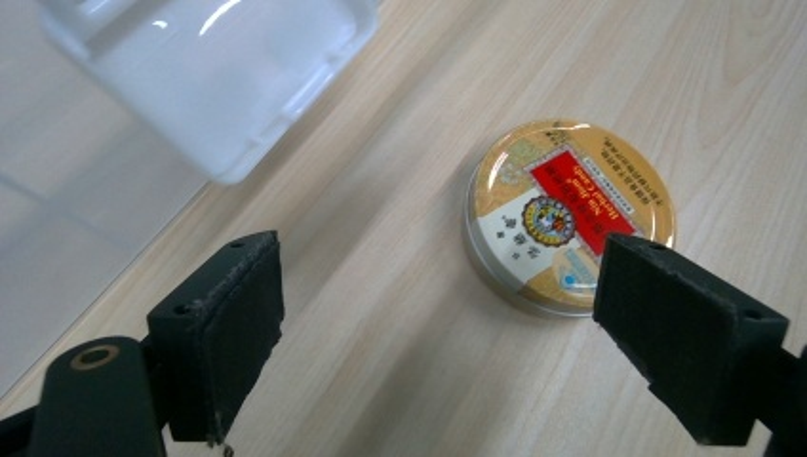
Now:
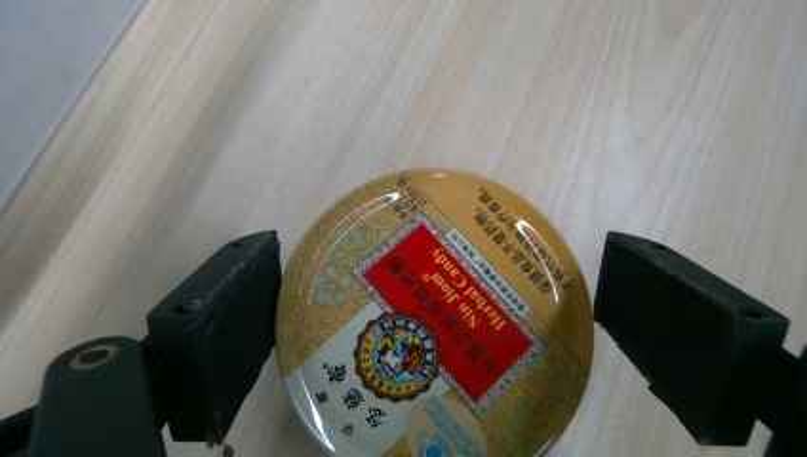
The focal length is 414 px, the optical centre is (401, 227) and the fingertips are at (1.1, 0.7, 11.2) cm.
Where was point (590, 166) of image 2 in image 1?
[668, 156]
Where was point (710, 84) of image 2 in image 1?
[759, 118]
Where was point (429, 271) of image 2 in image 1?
[571, 177]
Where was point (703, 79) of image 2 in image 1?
[753, 114]
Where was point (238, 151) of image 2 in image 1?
[428, 105]
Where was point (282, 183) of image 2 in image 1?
[457, 129]
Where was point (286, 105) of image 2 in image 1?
[463, 82]
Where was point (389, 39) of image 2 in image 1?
[534, 54]
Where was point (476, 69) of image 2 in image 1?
[592, 82]
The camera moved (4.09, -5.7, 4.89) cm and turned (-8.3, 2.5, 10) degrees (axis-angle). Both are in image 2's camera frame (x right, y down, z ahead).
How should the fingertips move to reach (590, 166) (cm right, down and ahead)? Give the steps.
Match in image 1: (668, 156)
Lens distortion: small
Corrected for the turn = (668, 156) rotated by (8.3, -2.5, -10) degrees = (632, 50)
Disparity in y = 50 - 166 = -116 px
Pixels from centre = 50 - 227 = -177 px
Depth = (focal length · move down - pixels from centre · move ahead) / disparity = (414 · (-5.7) - (-177) · 4.89) / (-116) = (-2359.8 - (-865.53)) / (-116) = -1494.27 / (-116) = 12.9 cm
Right of the camera = (x - centre x) · depth / focal length = (590 - 401) · 12.9 / 414 = 5.9 cm
Down from the camera = (y - centre y) · depth / focal length = (166 - 227) · 12.9 / 414 = -1.9 cm
Offset = (right, down, depth) - fingertips = (5.9, -1.9, 12.9) - (1.1, 0.7, 11.2) = (4.8, -2.6, 1.7) cm
Would closing now pinch that exact spot? no
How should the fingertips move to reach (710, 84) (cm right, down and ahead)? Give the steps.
Match in image 1: (759, 118)
Lens distortion: small
Corrected for the turn = (759, 118) rotated by (8.3, -2.5, -10) degrees = (719, -6)
Disparity in y = -6 - 84 = -90 px
Pixels from centre = -6 - 227 = -233 px
Depth = (focal length · move down - pixels from centre · move ahead) / disparity = (414 · (-5.7) - (-233) · 4.89) / (-90) = (-2359.8 - (-1139.37)) / (-90) = -1220.43 / (-90) = 13.6 cm
Right of the camera ≈ 10.3 cm
Down from the camera ≈ -4.8 cm
Offset = (right, down, depth) - fingertips = (10.3, -4.8, 13.6) - (1.1, 0.7, 11.2) = (9.2, -5.5, 2.4) cm
Would closing now pinch that exact spot? no
